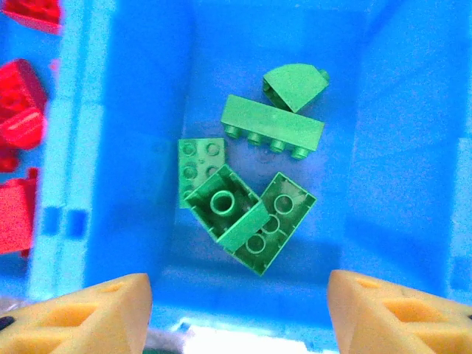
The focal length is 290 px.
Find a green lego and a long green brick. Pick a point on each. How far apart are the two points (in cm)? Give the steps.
Green lego: pixel (230, 210), depth ≈ 15.3 cm
Long green brick: pixel (289, 203), depth ≈ 19.2 cm
Difference in the image plane ≈ 3.8 cm
Depth difference = 19.2 - 15.3 = 3.9 cm
Straight-line distance = √(difference in the image plane² + depth difference²) = √(3.8² + 3.9²) = 5.4 cm
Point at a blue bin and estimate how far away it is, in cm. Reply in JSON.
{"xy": [151, 69], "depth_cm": 14.8}
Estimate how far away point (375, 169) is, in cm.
17.0
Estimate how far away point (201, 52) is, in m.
0.217
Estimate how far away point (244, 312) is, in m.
0.162
